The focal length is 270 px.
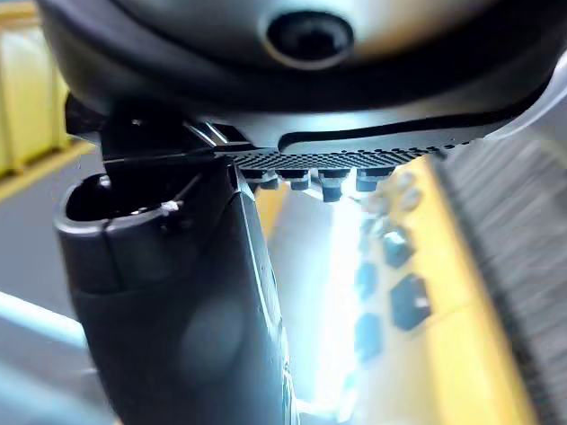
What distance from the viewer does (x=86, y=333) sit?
0.046 meters

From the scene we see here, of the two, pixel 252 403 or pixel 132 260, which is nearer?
pixel 132 260

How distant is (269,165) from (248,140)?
0.071 feet

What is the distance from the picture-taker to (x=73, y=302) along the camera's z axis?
0.044 metres

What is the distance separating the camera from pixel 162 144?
0.180 ft

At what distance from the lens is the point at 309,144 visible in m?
0.065

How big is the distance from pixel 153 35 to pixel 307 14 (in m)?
0.025

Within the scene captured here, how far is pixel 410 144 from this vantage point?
0.215ft

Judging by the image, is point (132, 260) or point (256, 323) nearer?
point (132, 260)

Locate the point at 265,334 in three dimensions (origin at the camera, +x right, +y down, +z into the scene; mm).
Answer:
(-5, 31, 69)

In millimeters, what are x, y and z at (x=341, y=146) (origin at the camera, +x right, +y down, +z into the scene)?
(14, -16, 66)

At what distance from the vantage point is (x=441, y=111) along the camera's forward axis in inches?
2.07

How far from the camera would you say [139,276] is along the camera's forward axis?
0.138 feet

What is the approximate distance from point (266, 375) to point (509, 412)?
1.870 feet

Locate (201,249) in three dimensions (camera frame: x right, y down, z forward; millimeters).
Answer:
(-15, 7, 50)

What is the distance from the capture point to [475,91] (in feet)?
0.161

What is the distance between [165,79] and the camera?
48mm

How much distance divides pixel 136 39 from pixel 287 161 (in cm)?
4.6

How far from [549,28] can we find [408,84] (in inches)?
0.92

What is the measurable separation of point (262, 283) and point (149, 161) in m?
0.040
